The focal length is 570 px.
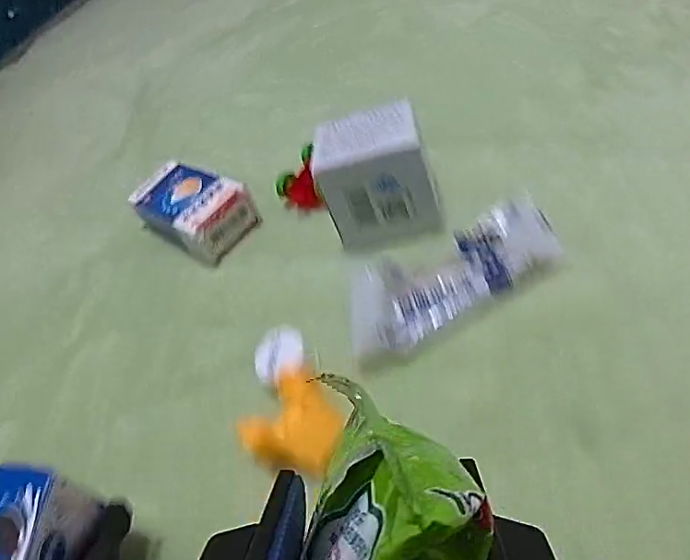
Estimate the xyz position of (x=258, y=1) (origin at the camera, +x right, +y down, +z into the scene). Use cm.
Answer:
(-13.9, -44.4, 81.8)

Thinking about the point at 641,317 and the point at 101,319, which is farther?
the point at 101,319

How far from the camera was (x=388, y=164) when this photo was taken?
306mm

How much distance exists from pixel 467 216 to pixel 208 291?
17.3 centimetres

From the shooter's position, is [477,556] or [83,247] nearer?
[477,556]

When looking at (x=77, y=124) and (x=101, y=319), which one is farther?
(x=77, y=124)

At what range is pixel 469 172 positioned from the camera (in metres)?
0.36

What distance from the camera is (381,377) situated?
27.5cm

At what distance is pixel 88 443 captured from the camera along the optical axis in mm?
317

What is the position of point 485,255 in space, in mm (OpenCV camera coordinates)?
(75, -14, 297)

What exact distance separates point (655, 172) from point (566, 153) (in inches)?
2.32

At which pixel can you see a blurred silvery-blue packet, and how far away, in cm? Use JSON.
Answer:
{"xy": [457, 283], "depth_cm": 29.0}

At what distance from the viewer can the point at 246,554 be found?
0.09 m

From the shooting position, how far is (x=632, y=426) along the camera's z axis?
211mm

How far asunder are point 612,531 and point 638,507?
14 millimetres

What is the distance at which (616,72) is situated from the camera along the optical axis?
1.258 ft

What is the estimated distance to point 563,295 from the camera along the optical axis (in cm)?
26.8

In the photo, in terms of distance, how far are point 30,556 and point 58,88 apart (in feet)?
3.38
